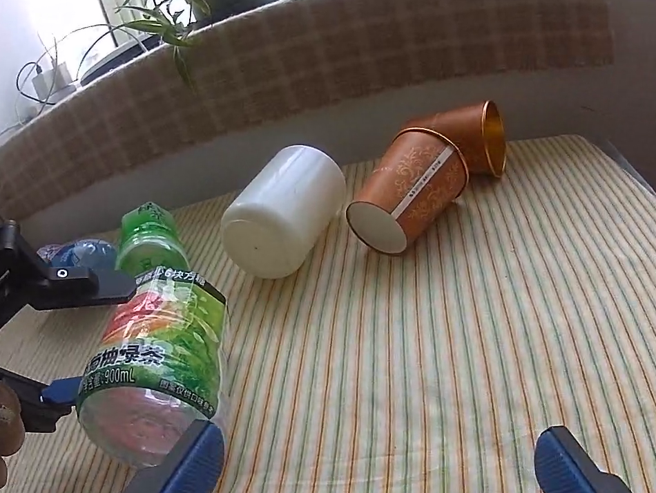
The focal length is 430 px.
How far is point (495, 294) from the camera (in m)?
0.268
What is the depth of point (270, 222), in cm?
28.5
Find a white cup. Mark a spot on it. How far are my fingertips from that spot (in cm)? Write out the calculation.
Where the fingertips would meet: at (378, 422), depth ~ 12.9 cm
White cup: at (274, 222), depth ~ 28.6 cm
Ahead = object depth - fingertip depth = 28.6 - 12.9 = 15.7 cm
Right of the fingertips ~ -7.0 cm
Down from the fingertips ~ -9.3 cm
Straight-line distance = sqrt(ahead**2 + right**2 + down**2) = sqrt(15.7**2 + (-7.0)**2 + (-9.3)**2) = 19.5 cm
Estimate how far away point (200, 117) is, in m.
0.446
